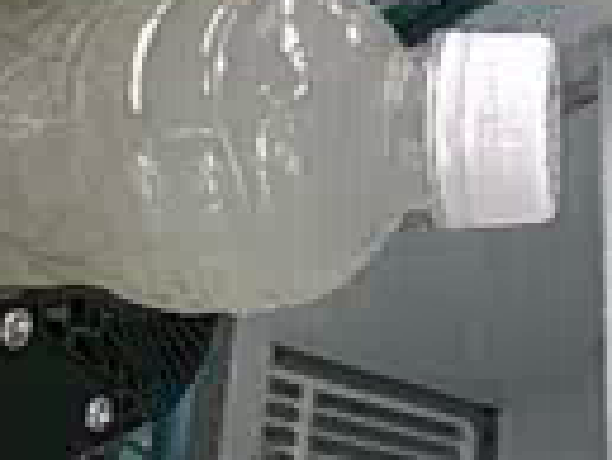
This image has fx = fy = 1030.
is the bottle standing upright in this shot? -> no, it's lying sideways
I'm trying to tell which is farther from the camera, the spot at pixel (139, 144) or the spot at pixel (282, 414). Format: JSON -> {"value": "spot at pixel (282, 414)"}
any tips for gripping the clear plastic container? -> grip it gently around the body so the thin plastic doesn't get crushed.
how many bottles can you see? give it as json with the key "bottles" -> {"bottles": 1}
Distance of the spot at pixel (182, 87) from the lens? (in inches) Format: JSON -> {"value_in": 5.8}
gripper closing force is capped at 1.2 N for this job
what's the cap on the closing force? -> the closing force is capped at 1.2 N.
